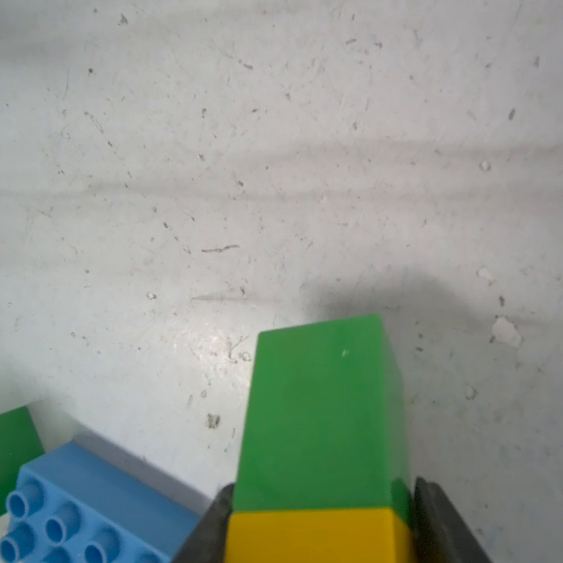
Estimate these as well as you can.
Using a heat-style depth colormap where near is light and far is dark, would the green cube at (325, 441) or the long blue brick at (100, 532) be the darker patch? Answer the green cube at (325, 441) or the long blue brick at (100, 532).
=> the long blue brick
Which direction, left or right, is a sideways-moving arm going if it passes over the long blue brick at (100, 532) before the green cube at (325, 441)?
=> right
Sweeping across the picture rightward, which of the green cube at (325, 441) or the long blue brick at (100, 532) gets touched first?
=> the long blue brick
